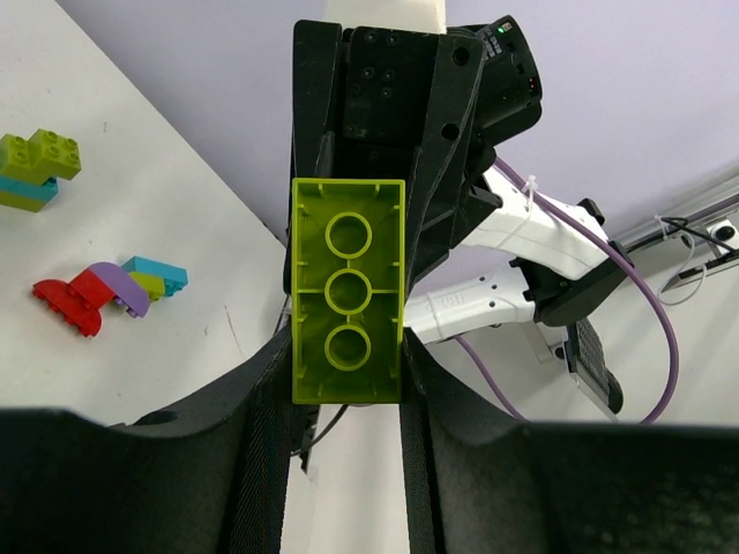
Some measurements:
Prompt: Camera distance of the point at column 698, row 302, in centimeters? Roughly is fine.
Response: About 99 centimeters.

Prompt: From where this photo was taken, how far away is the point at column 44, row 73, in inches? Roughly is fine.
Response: About 20 inches from the camera.

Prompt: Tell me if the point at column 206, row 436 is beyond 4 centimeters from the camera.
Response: yes

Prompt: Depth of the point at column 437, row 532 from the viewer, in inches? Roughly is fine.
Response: It's 3 inches away.

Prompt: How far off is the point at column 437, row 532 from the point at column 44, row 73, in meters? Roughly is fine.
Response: Looks like 0.65 meters.

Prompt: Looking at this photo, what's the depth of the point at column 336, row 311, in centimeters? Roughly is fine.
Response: It's roughly 12 centimeters from the lens.

